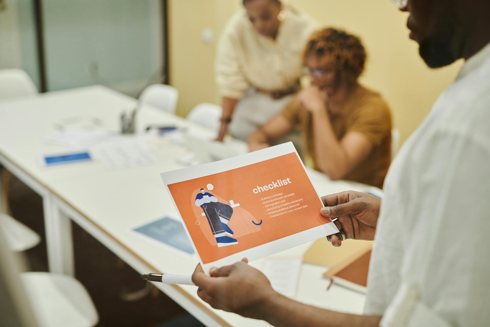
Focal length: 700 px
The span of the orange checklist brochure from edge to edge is 0.3m.
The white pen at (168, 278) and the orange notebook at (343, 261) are 0.6m apart.
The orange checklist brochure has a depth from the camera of 1.4m.
